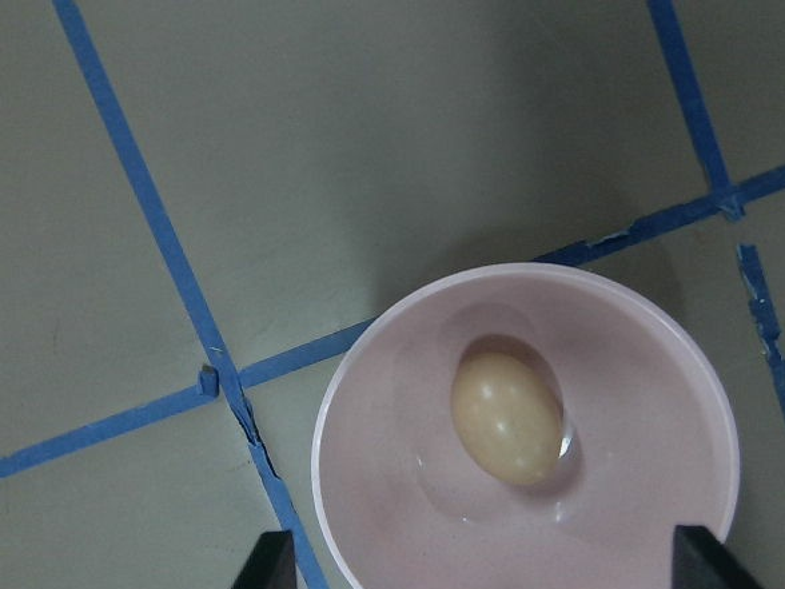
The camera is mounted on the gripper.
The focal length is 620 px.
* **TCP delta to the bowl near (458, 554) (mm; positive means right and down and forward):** -1, 53, 101
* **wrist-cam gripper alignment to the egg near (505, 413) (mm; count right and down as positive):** 17, -12
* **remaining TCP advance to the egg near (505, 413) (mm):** 88
